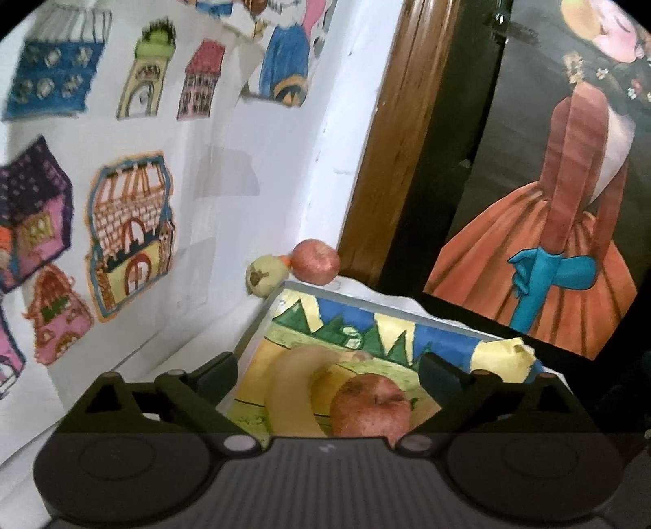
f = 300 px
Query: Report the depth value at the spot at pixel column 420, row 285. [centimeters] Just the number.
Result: 69.1
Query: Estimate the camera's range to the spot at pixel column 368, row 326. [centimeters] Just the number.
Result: 36.2
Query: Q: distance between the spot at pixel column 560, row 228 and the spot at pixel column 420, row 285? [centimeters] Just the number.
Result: 37.0
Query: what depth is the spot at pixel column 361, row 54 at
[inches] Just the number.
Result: 13.5
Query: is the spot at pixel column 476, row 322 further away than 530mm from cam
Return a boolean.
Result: True
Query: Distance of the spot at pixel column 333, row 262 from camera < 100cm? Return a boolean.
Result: True
